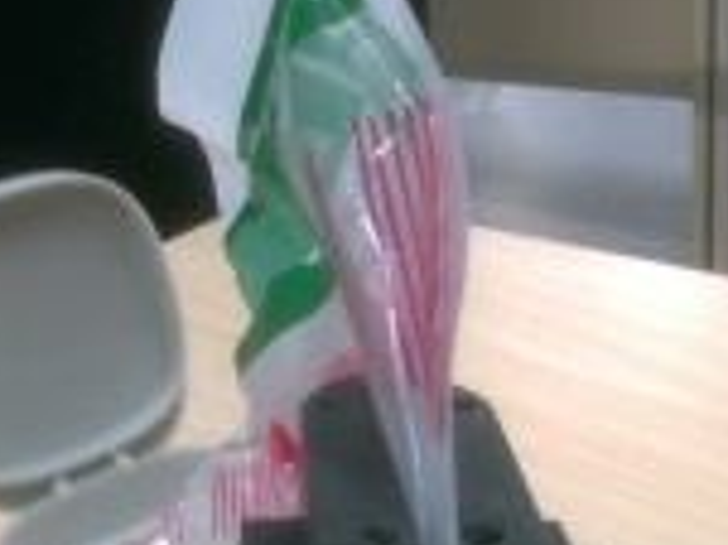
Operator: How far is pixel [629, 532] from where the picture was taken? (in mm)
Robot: Approximately 376mm.
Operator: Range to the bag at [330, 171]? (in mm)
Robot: Close to 104mm.
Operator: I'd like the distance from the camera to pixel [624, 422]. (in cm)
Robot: About 44.2cm.
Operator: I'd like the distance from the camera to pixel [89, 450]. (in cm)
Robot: 27.5cm.
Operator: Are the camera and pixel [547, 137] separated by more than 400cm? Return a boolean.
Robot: False
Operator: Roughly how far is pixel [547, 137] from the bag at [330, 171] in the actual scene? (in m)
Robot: Estimated: 2.534m.
